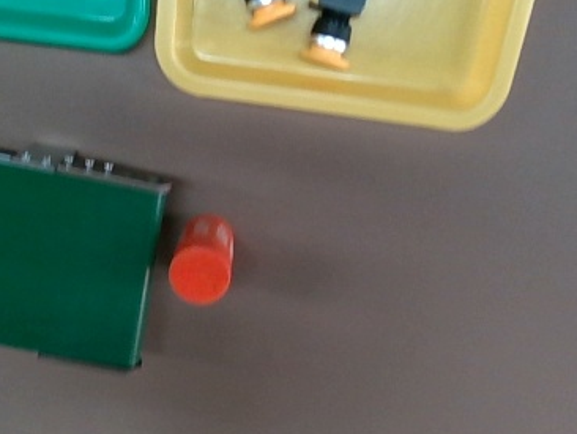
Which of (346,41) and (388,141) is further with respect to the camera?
(388,141)

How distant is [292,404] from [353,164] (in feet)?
0.775

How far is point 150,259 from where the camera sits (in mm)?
458

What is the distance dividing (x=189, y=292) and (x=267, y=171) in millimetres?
122

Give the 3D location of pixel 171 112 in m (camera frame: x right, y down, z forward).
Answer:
(-0.095, -0.083, 0.489)

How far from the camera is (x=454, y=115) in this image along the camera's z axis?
479 millimetres

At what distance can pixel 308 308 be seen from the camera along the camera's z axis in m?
0.546

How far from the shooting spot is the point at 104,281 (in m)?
0.456

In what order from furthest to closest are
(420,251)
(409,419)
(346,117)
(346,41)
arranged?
1. (409,419)
2. (420,251)
3. (346,117)
4. (346,41)

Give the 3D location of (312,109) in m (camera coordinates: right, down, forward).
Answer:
(0.018, -0.081, 0.475)

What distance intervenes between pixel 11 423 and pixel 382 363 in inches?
14.35

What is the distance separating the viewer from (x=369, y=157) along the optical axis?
0.509 meters

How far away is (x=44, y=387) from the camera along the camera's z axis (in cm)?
55.8

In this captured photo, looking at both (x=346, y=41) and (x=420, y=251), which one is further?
(x=420, y=251)

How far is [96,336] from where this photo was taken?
1.538 feet

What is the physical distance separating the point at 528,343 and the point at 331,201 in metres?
0.229

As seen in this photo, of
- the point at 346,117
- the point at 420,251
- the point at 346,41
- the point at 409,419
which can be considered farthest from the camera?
the point at 409,419

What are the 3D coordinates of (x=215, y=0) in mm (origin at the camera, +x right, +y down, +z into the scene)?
(-56, -162, 466)

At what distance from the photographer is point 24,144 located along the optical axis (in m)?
0.489

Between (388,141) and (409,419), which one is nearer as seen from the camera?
(388,141)

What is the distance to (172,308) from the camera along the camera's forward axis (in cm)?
53.9

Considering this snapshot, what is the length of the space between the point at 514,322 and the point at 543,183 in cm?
12.8

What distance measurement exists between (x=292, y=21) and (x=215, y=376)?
1.045 ft
